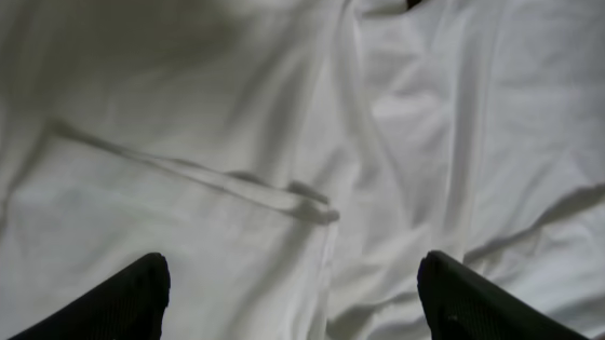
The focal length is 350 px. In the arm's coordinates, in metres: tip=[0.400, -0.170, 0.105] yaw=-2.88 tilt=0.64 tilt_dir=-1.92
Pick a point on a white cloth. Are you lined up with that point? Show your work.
White cloth: pixel (245, 64)
Where the gripper would land if it went straight down: (216, 214)
Gap right in the picture ≈ 0.015 m
Gap up in the picture ≈ 0.087 m
Picture right, in the arm's axes = (cos(yaw), sin(yaw)) = (cos(-2.88), sin(-2.88)) = (-0.966, -0.259)
Picture up, in the arm's axes = (-sin(yaw), cos(yaw)) = (0.259, -0.966)
Move = gap right × picture right + gap up × picture up = 0.015 × (-0.966, -0.259) + 0.087 × (0.259, -0.966) = (0.008, -0.088) m
Target = tip + move = (0.400, -0.170) + (0.008, -0.088) = (0.408, -0.258) m
Distance to move = √(0.008² + (-0.088)²) = 0.088 m
Lined up (within 0.02 m)? 0.088 ≥ 0.02, so no
